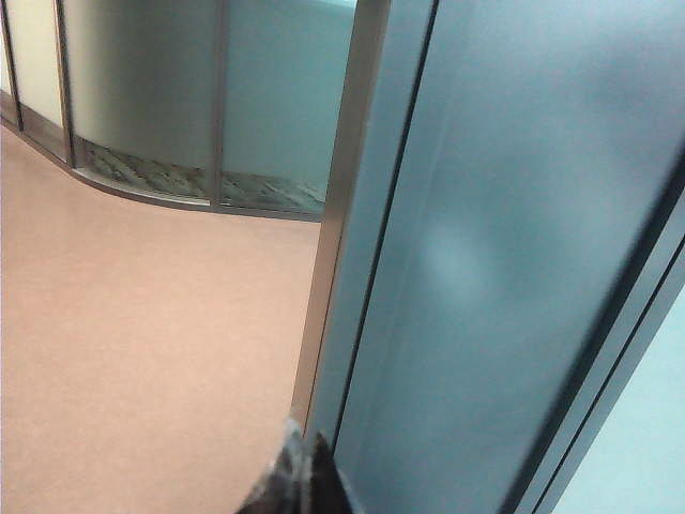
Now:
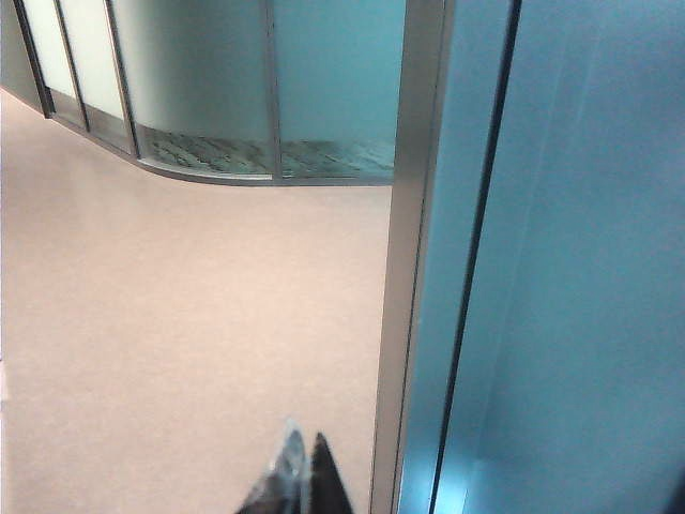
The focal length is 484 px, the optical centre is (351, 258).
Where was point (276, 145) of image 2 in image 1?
[217, 170]
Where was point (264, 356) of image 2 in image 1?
[188, 388]
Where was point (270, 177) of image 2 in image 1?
[208, 203]
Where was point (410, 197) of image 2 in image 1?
[306, 386]
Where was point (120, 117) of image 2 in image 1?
[58, 122]
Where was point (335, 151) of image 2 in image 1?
[275, 180]
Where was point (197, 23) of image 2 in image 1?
[149, 48]
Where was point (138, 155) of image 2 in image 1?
[73, 165]
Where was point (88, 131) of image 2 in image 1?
[21, 130]
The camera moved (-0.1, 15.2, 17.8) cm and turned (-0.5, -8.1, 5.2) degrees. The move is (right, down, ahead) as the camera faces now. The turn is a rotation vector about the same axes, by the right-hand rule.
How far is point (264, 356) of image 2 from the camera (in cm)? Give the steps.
Same point in image 1: (188, 388)
Lens distortion: small
Without the rotation = (188, 388) rotated by (0.5, 8.1, -5.2) degrees = (273, 390)
Shift in y = 390 - 356 = 34 px
Pixels from centre = 390 - 258 = 132 px
Depth = (focal length * move down - pixels from centre * move ahead) / shift = (484 * 15.2 - 132 * 17.8) / 34 = (7356.8 - 2349.6) / 34 = 5007.2 / 34 = 147.3 cm
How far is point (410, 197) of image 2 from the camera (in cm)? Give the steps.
Same point in image 1: (306, 386)
Lens distortion: small
Without the rotation = (306, 386) rotated by (0.5, 8.1, -5.2) degrees = (386, 382)
Shift in y = 382 - 197 = 185 px
Pixels from centre = 382 - 258 = 124 px
Depth = (focal length * move down - pixels from centre * move ahead) / shift = (484 * 15.2 - 124 * 17.8) / 185 = (7356.8 - 2207.2) / 185 = 5149.6 / 185 = 27.8 cm
